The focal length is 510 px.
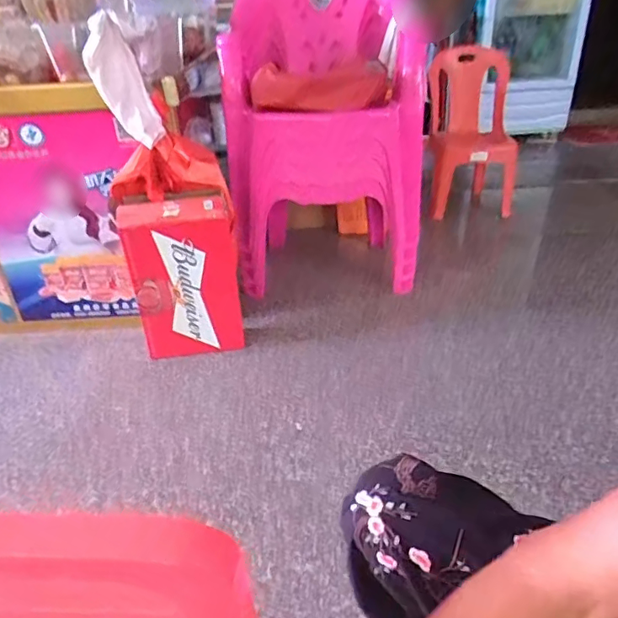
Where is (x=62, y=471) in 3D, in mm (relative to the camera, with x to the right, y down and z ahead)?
(-541, 356, 1128)

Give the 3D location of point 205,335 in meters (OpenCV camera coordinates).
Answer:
(-0.298, 0.077, 1.484)

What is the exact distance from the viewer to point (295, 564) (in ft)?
3.019

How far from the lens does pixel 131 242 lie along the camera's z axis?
129.8 centimetres

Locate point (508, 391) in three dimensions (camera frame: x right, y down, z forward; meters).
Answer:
(0.522, 0.216, 1.340)

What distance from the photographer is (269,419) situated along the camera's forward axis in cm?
124.4

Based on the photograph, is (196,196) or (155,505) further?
(196,196)

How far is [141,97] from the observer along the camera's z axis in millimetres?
1254

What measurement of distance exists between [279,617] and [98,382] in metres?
0.825

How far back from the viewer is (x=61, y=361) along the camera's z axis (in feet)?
4.896

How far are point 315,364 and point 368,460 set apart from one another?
0.356 m

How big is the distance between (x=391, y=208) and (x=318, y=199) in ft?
0.802

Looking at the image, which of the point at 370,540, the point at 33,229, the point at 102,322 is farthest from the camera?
the point at 102,322

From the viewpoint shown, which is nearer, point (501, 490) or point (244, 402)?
point (501, 490)

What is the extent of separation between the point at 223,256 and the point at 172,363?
13.61 inches

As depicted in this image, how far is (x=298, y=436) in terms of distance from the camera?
1199 mm

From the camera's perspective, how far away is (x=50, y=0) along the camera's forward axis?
1433mm

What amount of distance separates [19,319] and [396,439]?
48.77 inches

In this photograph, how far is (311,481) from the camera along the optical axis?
3.552 ft

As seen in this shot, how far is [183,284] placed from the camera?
1.379 m

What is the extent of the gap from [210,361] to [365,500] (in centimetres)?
107.5

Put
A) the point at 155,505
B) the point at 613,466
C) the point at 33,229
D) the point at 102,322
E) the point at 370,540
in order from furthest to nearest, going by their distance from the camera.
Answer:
the point at 102,322 > the point at 33,229 > the point at 613,466 > the point at 155,505 > the point at 370,540
